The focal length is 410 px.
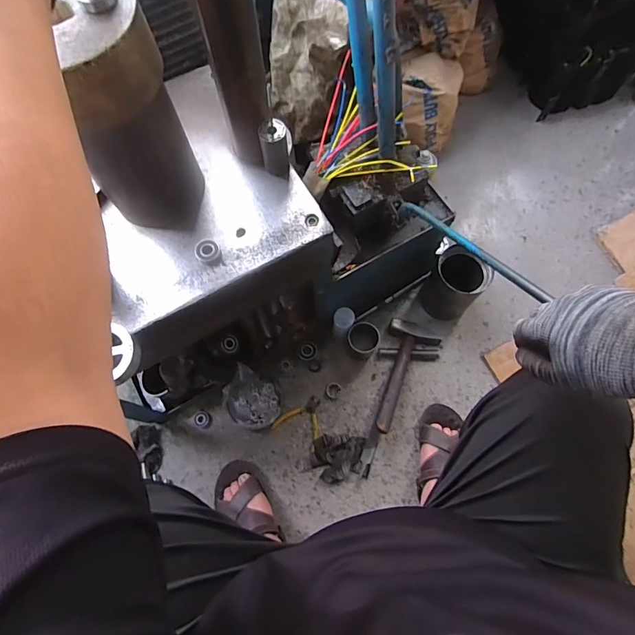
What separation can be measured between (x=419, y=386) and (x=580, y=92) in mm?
984

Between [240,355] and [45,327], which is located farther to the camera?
[240,355]

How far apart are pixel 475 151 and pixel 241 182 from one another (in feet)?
2.71

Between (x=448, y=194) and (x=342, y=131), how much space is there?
1.778 feet

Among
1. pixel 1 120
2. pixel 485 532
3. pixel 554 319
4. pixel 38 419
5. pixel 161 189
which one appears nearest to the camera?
pixel 38 419

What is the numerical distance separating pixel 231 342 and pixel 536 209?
35.00 inches

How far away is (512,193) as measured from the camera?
112.6 centimetres

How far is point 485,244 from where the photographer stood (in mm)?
1082

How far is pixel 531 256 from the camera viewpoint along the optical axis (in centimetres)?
107.5

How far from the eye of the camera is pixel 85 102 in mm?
385

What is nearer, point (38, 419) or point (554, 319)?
point (38, 419)

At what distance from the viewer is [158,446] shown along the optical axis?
0.90m

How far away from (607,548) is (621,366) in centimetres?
28.0

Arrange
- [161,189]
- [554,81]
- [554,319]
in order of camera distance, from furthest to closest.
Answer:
1. [554,81]
2. [161,189]
3. [554,319]

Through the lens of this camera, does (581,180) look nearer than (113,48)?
No

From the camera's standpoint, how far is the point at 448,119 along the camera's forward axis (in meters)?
1.09

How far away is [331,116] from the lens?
0.70 metres

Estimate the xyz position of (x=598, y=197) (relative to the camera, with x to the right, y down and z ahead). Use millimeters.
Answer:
(782, -334, 1132)

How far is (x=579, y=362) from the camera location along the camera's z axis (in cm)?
32.4

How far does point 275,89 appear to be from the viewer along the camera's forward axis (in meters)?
0.74

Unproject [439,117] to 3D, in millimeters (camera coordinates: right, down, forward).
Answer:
(312, -512, 1051)

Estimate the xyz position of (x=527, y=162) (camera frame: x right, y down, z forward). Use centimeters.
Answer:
(60.2, -44.2, 116.9)

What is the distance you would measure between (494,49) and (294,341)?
1.04m
